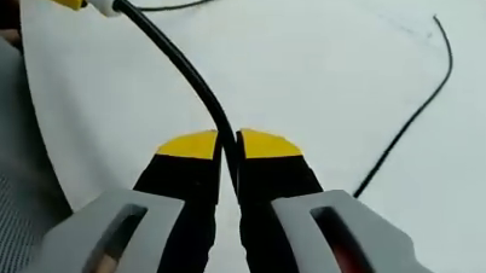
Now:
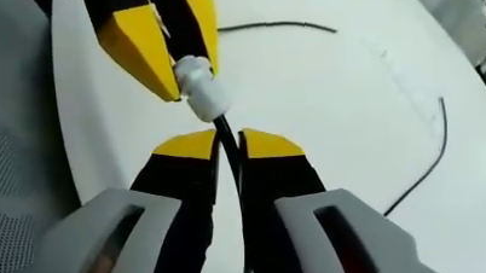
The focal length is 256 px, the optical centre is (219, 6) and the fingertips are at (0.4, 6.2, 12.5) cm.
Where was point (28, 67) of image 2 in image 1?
[7, 99]
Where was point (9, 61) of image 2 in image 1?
out of view
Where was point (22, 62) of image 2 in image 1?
[0, 95]
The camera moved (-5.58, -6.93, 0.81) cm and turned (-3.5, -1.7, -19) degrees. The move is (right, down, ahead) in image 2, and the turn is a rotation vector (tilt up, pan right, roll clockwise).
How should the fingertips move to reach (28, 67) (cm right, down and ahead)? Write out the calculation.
Match in image 1: (7, 99)
Lens distortion: too large to triangulate
Depth by eye ~ 24.1 cm
Right of the camera ~ -23.1 cm
Down from the camera ~ 7.3 cm
From the fingertips = (right, down, depth) - fingertips = (-23.1, 7.3, 24.1) - (0.4, 6.2, 12.5) = (-23.5, 1.1, 11.6) cm
Is that point where the fingertips would close? no
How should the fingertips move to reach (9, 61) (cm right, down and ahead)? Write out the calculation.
Match in image 1: out of view, so can't triangulate
Depth by eye ~ 21.2 cm
Right of the camera ~ -23.7 cm
Down from the camera ~ 6.2 cm
From the fingertips = (right, down, depth) - fingertips = (-23.7, 6.2, 21.2) - (0.4, 6.2, 12.5) = (-24.1, 0.0, 8.7) cm
Is that point where the fingertips would close? no
